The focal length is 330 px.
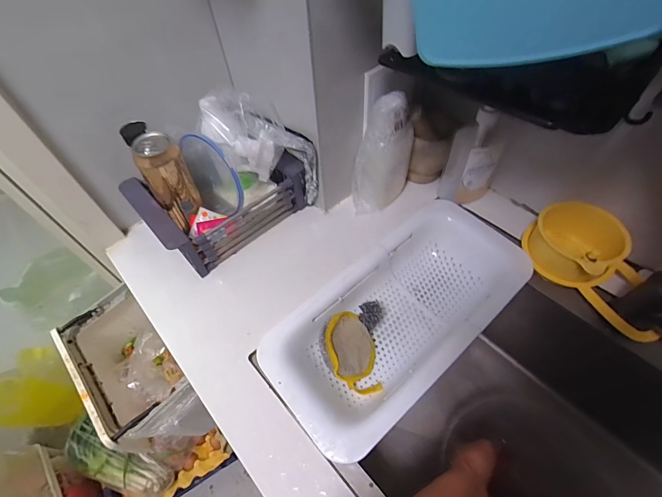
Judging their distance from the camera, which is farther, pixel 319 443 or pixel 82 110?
pixel 82 110

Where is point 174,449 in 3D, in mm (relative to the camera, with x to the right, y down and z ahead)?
(-435, 557, 926)

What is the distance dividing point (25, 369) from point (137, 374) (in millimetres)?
518

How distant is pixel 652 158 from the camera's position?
39.9cm

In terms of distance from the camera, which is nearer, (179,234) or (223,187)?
(179,234)

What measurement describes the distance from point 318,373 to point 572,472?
1.317ft

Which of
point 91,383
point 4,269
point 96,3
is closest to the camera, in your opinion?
point 96,3

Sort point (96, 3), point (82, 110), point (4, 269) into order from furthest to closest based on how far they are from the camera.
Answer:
point (4, 269) > point (82, 110) > point (96, 3)

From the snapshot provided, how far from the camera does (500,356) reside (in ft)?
2.154

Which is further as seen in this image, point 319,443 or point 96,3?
point 96,3

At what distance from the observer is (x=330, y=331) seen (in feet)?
1.657

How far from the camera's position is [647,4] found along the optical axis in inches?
8.14

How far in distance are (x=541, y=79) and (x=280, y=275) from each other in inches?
17.99

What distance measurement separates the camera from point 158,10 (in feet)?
1.597

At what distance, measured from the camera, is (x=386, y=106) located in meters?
0.466

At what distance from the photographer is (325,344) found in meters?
0.490

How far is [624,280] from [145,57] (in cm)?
81.1

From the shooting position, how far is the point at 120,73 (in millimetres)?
506

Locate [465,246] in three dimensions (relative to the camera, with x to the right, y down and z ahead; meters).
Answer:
(0.230, -0.004, 0.568)

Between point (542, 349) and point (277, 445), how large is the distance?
1.549 ft

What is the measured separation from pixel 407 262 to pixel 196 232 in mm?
358

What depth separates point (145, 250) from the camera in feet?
1.917

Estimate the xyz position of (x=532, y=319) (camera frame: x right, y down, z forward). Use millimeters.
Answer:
(340, 121, 565)
